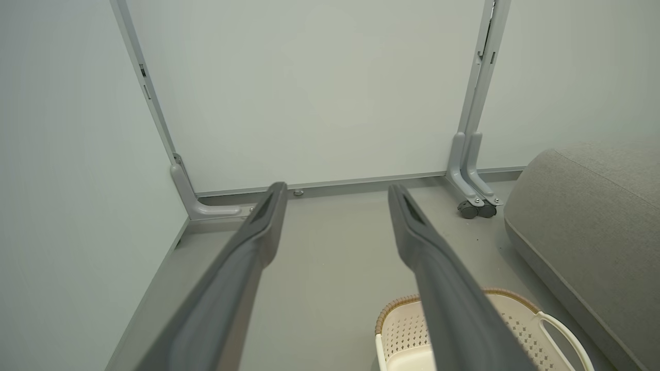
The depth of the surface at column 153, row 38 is 0.62 metres.
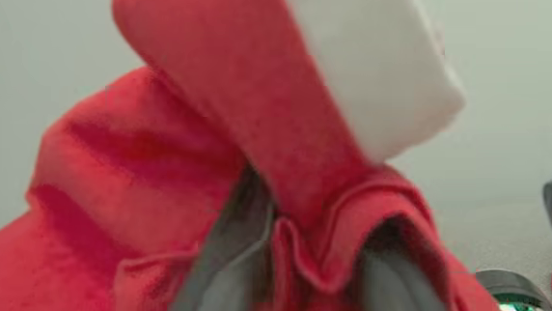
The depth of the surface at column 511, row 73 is 1.18 metres.
